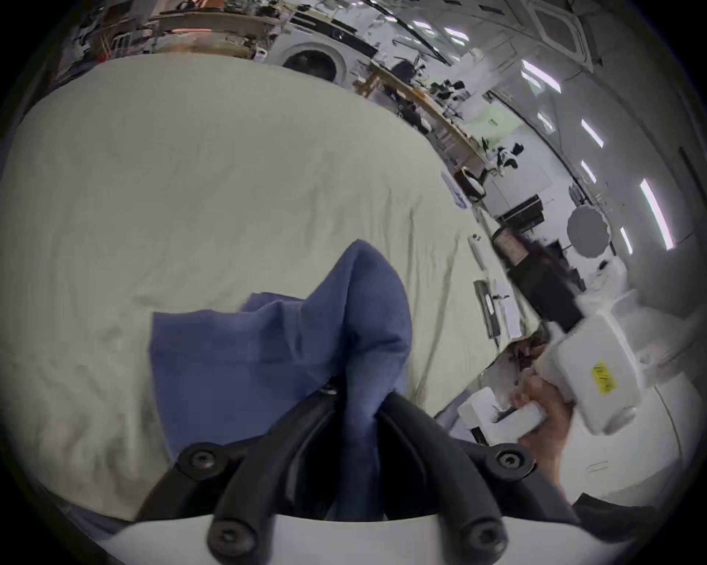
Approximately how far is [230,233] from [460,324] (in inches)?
16.91

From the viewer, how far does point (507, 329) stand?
0.530m

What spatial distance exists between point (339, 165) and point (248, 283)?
297 mm

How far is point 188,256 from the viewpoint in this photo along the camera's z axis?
170 millimetres

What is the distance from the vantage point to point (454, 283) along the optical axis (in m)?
0.432

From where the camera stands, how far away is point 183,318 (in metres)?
0.147

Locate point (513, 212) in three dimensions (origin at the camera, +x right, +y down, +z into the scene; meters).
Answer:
(3.715, -1.638, 3.773)

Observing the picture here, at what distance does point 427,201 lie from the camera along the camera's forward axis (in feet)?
1.745

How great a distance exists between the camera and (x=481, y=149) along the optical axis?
10.212 feet

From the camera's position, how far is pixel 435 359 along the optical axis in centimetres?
31.4

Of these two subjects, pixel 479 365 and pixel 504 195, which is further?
pixel 504 195

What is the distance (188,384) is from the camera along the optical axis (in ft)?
0.378

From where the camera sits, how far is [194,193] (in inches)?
7.54

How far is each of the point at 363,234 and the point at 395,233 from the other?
8.1 cm

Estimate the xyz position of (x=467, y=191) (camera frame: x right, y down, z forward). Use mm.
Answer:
(2155, -1743, 3363)

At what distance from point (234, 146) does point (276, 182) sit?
100 mm

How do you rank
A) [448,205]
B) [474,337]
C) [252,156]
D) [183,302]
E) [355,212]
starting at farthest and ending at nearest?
[448,205] → [474,337] → [355,212] → [252,156] → [183,302]

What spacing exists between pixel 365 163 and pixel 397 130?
1.715 feet

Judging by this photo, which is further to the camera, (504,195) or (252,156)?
(504,195)

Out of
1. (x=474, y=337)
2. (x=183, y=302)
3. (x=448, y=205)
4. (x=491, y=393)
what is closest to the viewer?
(x=183, y=302)

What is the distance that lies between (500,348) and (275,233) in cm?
60.1

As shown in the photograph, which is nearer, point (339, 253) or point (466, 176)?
point (339, 253)

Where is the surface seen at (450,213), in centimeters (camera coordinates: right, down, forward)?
(31.2, -22.5, 61.2)
